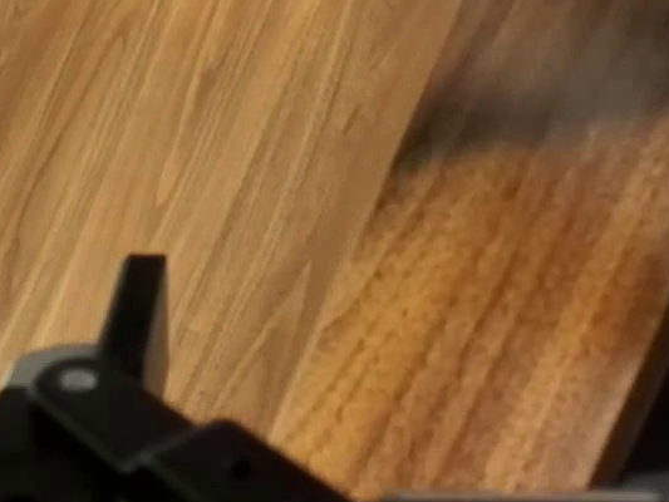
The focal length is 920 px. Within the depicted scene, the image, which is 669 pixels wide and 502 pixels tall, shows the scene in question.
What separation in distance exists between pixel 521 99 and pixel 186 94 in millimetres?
491

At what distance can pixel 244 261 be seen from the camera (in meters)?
0.600

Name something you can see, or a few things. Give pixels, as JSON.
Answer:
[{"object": "wood-grained panel", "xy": [534, 256]}]

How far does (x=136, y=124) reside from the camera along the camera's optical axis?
0.673 m

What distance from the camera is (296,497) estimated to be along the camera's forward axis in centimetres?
8.9

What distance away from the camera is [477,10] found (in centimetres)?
18.7

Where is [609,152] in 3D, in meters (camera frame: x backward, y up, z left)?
(-0.190, 0.020, -0.054)

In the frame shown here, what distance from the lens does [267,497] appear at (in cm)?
8.9

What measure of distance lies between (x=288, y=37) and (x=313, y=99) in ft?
0.174

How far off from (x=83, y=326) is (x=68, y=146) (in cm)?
14.7

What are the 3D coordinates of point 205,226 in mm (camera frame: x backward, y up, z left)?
(-622, 17, 89)

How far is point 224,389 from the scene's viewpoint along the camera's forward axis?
1.944 ft

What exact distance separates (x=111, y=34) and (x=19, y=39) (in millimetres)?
114

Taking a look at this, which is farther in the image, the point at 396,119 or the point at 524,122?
the point at 396,119

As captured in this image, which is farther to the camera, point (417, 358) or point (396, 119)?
point (396, 119)

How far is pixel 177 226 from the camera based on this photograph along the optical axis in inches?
24.97

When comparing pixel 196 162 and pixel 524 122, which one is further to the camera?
pixel 196 162

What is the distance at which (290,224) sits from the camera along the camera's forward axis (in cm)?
58.6
